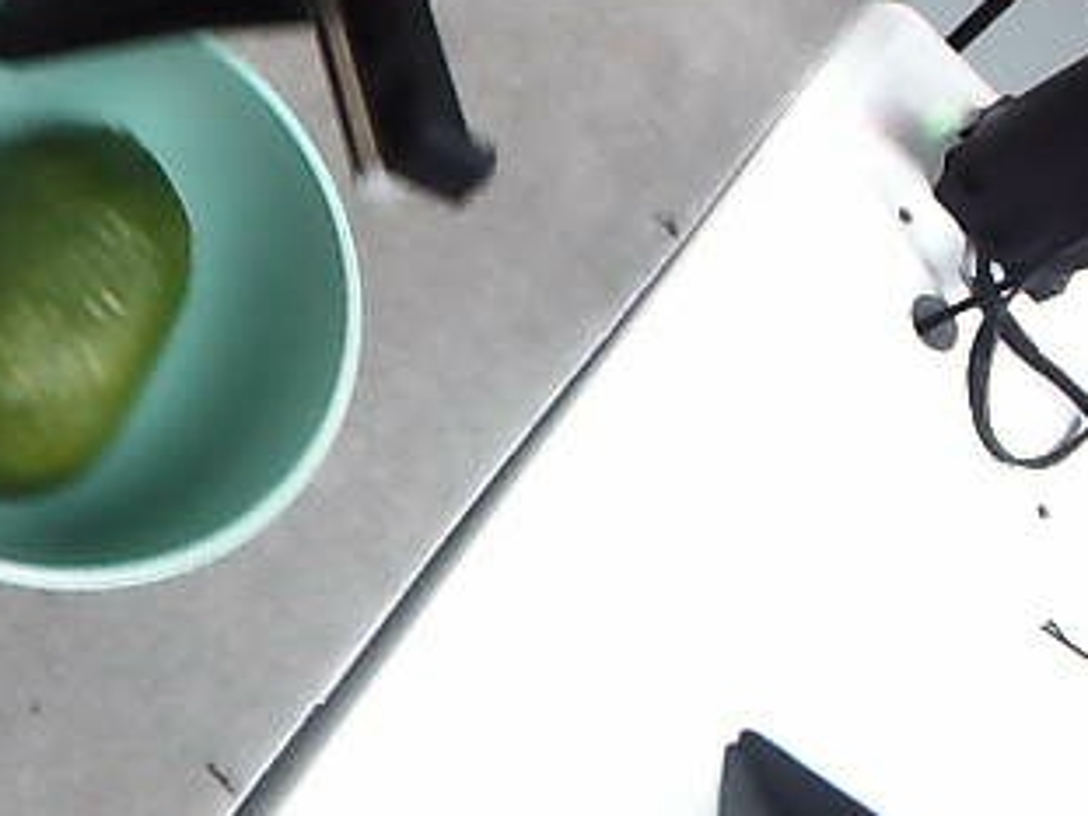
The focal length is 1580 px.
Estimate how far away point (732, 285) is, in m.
0.479
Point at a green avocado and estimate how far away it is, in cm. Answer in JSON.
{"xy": [57, 257], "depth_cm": 32.2}
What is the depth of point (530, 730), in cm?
40.1
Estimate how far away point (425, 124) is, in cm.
26.1
